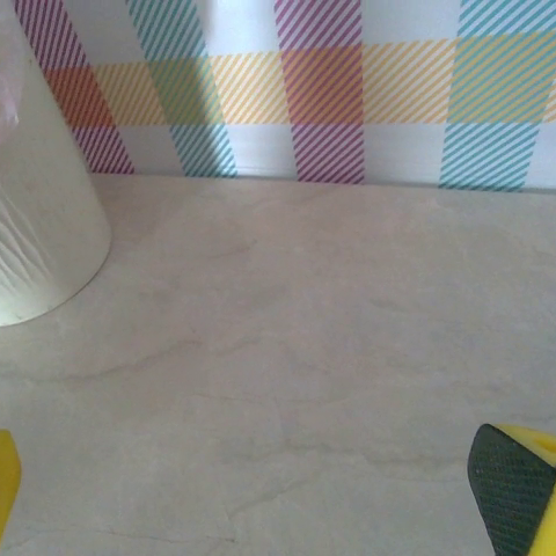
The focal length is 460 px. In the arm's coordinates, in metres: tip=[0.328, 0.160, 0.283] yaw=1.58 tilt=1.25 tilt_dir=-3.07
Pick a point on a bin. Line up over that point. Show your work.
Bin: pixel (23, 261)
Where the gripper would land: below the image
Gap right in the image ≈ -0.267 m
Gap up in the image ≈ 0.310 m
Image right, in the arm's axes = (cos(yaw), sin(yaw)) = (cos(1.58), sin(1.58)) = (-0.009, 1.000)
Image up, in the arm's axes = (-sin(yaw), cos(yaw)) = (-1.000, -0.009)
Move = gap right * image right + gap up * image up = -0.267 * (-0.009, 1.000) + 0.310 * (-1.000, -0.009) = (-0.308, -0.270) m
Target = tip + move = (0.328, 0.160) + (-0.308, -0.270) = (0.020, -0.110) m
Distance to move = sqrt((-0.308)^2 + (-0.270)^2) = 0.410 m
Lined up already (within 0.02 m)? 0.410 >= 0.02, so no
